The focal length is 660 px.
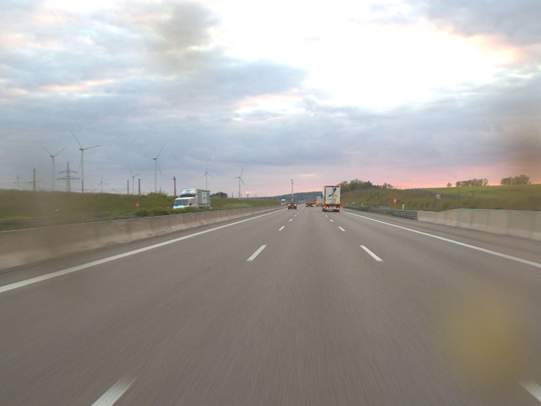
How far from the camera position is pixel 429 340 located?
704 cm

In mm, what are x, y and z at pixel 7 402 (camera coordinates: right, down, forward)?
(-1961, 1422, 5063)

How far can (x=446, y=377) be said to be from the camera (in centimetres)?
563

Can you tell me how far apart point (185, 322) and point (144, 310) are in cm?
106

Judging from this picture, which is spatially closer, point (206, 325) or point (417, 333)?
point (417, 333)

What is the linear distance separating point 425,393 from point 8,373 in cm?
352

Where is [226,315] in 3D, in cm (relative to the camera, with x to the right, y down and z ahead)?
(-57, 141, 871)

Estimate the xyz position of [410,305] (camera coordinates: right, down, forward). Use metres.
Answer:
(2.03, 1.42, 9.46)

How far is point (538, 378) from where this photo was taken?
5.50 meters

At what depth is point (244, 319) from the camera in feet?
27.3

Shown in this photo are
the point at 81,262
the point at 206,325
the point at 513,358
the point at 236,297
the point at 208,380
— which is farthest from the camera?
the point at 81,262

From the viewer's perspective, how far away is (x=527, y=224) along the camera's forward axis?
2765 centimetres

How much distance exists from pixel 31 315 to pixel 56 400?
3.89 m

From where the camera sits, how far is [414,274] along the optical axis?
1344 centimetres

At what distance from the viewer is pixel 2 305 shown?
964 centimetres

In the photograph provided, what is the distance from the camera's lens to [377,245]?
2264cm

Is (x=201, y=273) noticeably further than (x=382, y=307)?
Yes

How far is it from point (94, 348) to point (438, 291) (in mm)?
6232

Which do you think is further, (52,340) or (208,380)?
(52,340)

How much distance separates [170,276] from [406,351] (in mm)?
7315

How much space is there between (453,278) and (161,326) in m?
7.00

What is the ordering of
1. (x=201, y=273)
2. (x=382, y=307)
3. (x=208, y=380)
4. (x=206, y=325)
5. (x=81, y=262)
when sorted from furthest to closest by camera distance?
(x=81, y=262) > (x=201, y=273) > (x=382, y=307) > (x=206, y=325) > (x=208, y=380)

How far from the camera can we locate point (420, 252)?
19.3 m
